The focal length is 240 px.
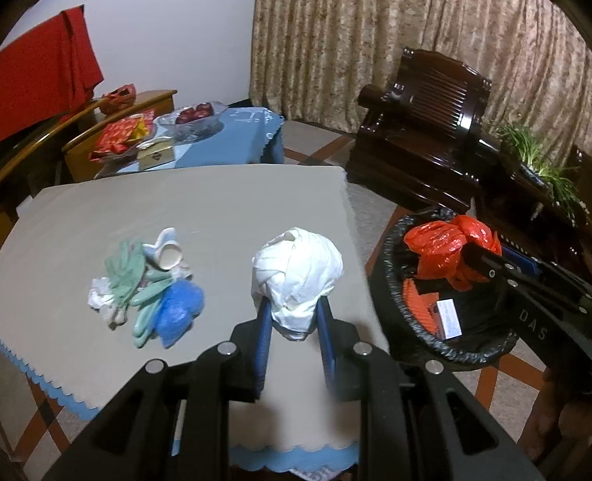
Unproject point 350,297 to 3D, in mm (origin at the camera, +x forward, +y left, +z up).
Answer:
(357, -85, -88)

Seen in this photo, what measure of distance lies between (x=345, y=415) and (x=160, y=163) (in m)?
0.743

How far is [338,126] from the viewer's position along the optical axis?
6.841 ft

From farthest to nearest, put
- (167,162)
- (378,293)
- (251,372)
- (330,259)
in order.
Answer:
(167,162) → (378,293) → (330,259) → (251,372)

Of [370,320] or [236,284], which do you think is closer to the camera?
[370,320]

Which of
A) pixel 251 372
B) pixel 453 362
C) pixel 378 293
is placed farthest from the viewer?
pixel 378 293

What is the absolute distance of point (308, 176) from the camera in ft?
1.912

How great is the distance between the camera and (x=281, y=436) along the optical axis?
0.706 ft

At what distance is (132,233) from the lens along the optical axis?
0.424m

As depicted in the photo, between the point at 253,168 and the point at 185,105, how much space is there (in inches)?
68.87

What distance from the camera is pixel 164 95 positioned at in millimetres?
1121

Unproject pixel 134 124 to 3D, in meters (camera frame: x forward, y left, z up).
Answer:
(0.618, 0.557, 0.408)

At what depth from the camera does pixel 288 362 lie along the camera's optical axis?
0.932 ft

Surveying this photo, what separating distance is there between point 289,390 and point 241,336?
0.227 metres

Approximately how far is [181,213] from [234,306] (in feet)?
0.838

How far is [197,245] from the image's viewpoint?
413 mm

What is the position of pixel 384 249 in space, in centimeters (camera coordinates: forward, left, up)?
(39.1, -15.2, -1.4)

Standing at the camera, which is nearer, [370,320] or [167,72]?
[370,320]

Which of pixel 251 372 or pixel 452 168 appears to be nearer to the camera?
pixel 251 372

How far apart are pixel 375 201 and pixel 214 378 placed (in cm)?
140.3

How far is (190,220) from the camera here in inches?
17.93

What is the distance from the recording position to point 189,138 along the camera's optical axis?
712 millimetres

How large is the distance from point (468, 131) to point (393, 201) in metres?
0.824
